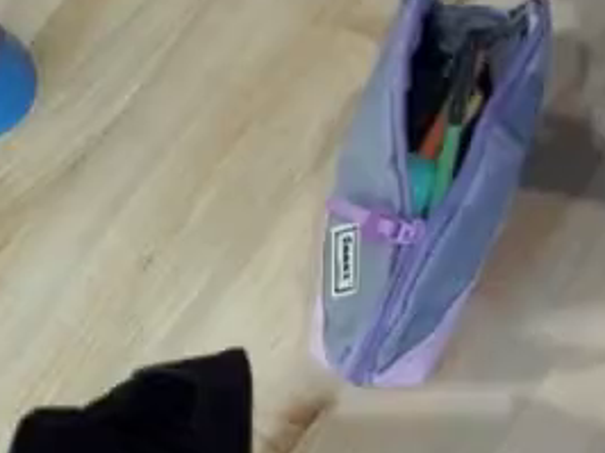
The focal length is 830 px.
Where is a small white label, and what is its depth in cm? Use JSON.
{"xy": [346, 233], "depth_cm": 44.5}
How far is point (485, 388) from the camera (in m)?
0.473
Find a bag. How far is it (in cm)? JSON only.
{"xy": [412, 233], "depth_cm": 40.1}
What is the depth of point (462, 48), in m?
0.487
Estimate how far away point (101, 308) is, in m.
0.529
